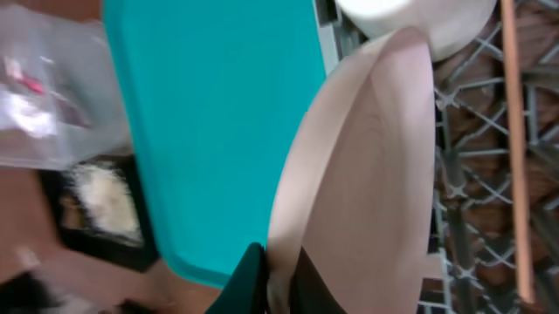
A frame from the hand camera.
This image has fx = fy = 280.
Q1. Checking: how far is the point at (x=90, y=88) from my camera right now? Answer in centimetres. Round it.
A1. I'd estimate 39 cm.

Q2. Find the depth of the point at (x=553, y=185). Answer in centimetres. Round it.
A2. Its depth is about 20 cm.

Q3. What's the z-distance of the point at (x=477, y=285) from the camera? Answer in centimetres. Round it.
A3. It's roughly 25 cm from the lens.

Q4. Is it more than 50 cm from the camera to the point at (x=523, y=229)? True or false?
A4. false

